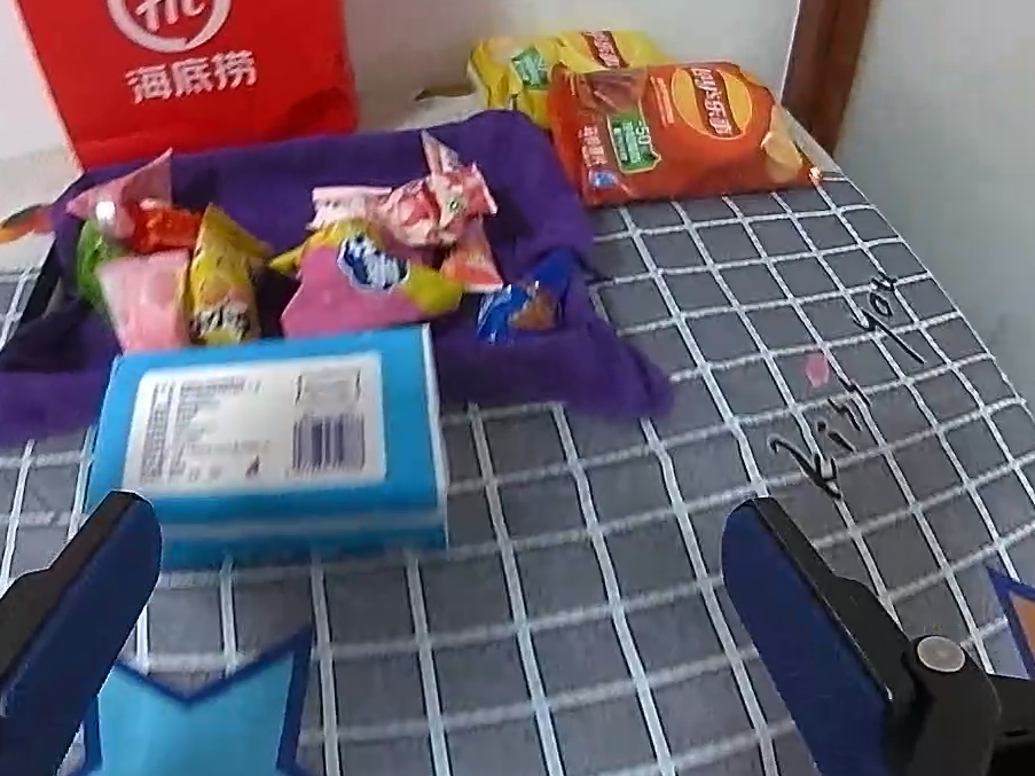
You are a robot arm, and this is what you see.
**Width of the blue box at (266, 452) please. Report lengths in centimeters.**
~10.0cm

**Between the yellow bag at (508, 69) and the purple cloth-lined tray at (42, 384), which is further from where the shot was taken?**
The yellow bag

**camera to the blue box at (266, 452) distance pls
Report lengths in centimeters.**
~28.2cm

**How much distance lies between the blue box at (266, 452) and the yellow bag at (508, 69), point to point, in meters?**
~0.364m

